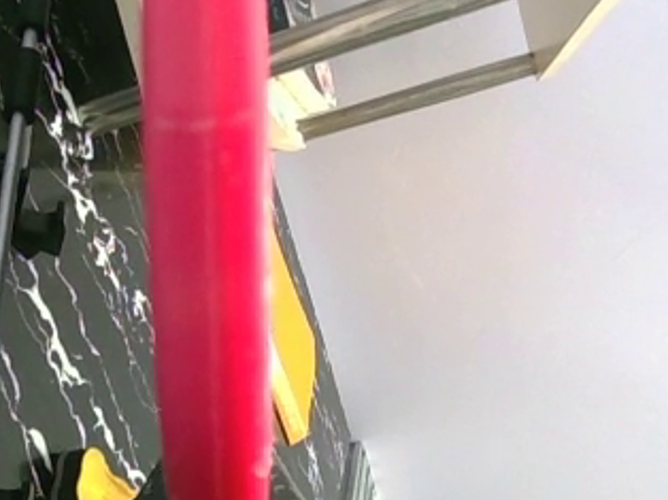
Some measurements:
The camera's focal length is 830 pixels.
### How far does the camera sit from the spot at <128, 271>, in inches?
The depth is 22.0in.

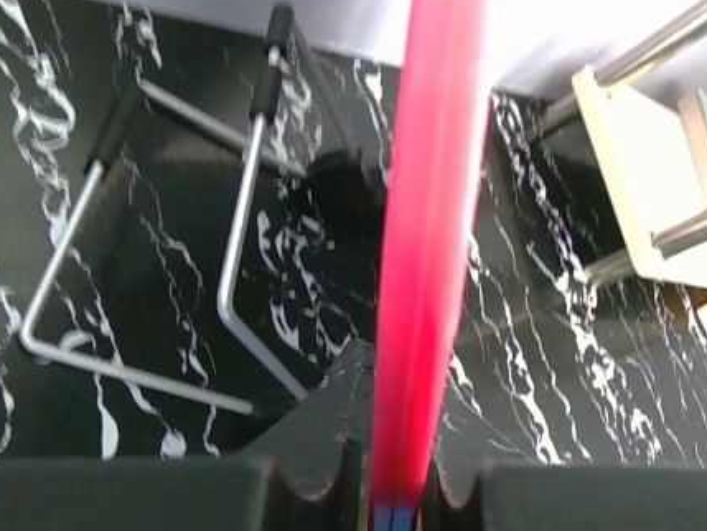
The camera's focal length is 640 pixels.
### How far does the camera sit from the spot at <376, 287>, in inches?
The depth is 15.6in.

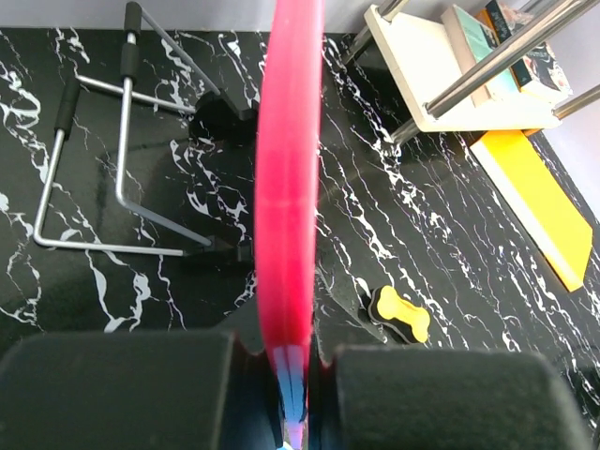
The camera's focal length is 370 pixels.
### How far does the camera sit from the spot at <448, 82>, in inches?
The depth is 21.5in.

